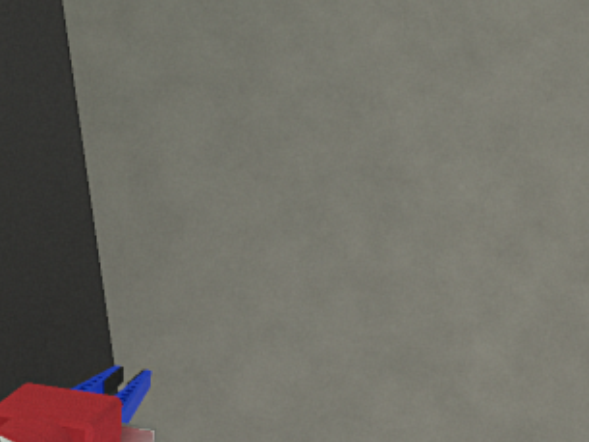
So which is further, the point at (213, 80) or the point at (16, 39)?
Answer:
point at (213, 80)
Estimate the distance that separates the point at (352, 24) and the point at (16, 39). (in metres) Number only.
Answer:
0.86
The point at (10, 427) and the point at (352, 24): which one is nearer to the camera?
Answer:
point at (10, 427)
